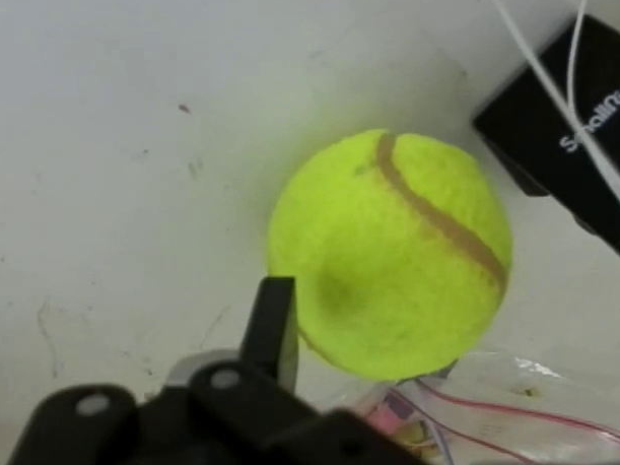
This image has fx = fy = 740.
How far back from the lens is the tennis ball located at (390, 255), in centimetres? 16.4 centimetres
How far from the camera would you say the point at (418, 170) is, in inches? 6.6 inches
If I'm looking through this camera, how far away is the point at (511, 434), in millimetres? 246 millimetres
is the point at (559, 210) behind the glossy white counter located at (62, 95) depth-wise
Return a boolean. True
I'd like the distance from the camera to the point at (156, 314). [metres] 0.211 metres
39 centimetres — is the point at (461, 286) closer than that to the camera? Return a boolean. True
